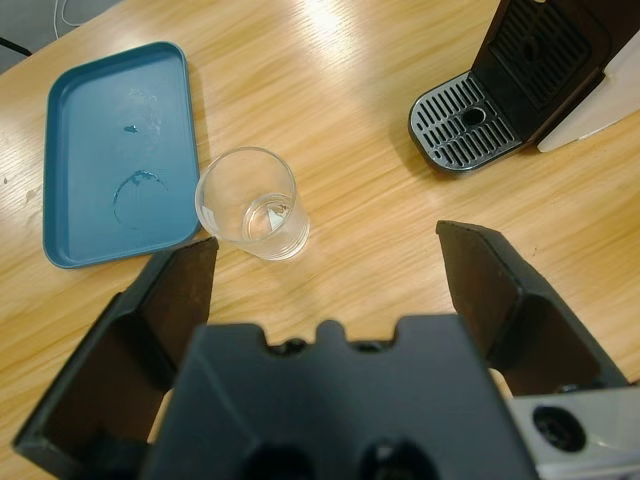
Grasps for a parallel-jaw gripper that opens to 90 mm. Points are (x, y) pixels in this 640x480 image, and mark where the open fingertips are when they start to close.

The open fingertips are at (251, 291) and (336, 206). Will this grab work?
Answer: No

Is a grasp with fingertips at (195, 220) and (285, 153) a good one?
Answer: Yes

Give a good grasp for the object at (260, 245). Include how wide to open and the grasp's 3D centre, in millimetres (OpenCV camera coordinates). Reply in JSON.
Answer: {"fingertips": [[208, 243], [296, 164]], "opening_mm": 90, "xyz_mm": [-56, -43, 226]}

